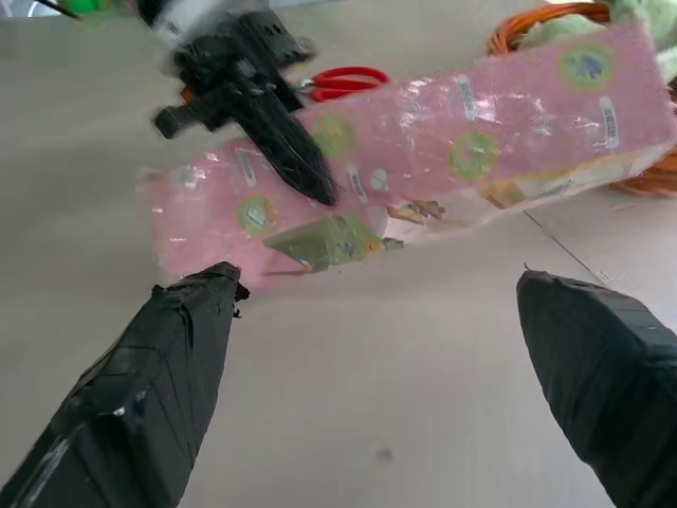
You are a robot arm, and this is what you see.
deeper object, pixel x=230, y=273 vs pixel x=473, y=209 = pixel x=473, y=209
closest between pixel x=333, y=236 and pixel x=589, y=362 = pixel x=589, y=362
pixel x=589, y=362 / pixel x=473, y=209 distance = 17.3 centimetres
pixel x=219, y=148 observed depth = 23.3 centimetres
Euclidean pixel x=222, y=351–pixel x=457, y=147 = 17.1 centimetres
